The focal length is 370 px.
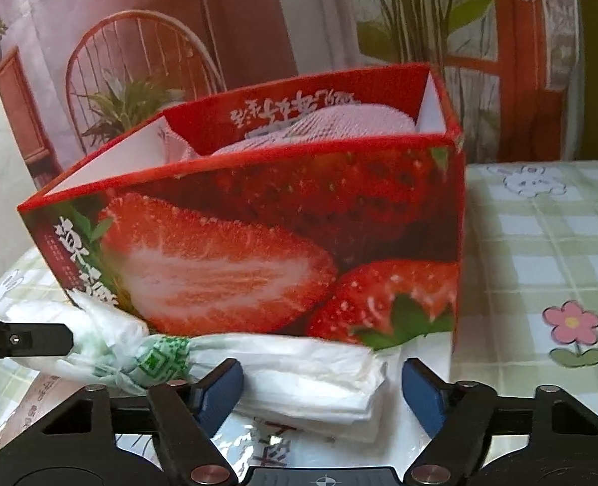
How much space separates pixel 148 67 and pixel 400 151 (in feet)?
1.862

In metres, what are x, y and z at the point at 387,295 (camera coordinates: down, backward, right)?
(0.026, -0.183, 0.044)

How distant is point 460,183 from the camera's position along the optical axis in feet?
0.463

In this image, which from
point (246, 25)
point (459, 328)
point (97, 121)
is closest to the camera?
point (459, 328)

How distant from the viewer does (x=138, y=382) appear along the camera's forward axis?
0.152 meters

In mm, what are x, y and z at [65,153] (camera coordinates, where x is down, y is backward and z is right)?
(-226, -762, -564)

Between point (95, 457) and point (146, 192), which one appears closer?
point (95, 457)

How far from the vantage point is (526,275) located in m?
0.237

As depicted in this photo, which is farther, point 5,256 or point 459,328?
point 5,256

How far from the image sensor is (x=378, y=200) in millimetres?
155

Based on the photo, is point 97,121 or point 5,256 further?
point 5,256

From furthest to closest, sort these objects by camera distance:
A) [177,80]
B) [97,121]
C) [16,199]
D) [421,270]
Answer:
[16,199]
[97,121]
[177,80]
[421,270]

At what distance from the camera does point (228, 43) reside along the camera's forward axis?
49.7cm

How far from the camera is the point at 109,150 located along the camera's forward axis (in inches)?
13.33

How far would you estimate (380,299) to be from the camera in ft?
0.607

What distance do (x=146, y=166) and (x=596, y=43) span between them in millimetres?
581

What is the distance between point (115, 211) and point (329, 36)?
405mm

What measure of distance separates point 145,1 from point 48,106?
1.314 ft

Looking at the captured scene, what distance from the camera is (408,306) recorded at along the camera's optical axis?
0.183 m

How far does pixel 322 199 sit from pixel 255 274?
0.196 ft

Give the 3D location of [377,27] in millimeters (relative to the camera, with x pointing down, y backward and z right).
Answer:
(-297, -444, 101)

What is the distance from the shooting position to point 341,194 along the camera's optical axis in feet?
0.517

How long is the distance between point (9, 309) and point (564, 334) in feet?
1.844
